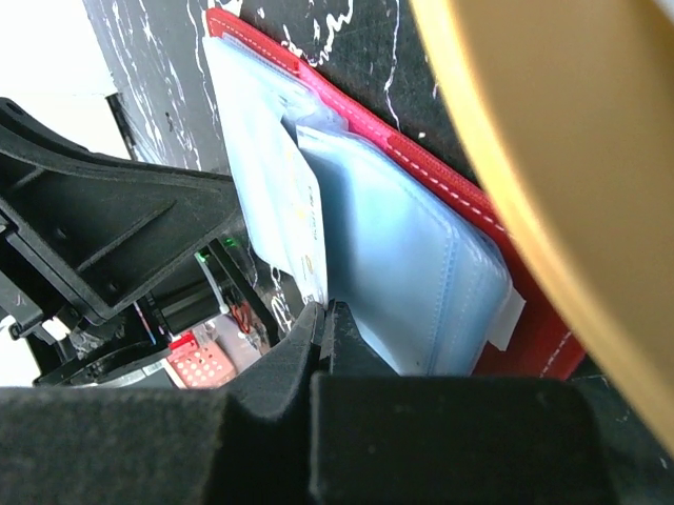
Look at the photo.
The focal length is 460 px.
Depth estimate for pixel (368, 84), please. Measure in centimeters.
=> 10.9
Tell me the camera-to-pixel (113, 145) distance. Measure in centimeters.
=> 60.5
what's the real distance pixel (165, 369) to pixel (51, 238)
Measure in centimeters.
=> 62.4
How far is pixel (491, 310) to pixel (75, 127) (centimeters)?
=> 60.9
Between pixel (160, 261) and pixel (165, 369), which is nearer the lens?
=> pixel (160, 261)
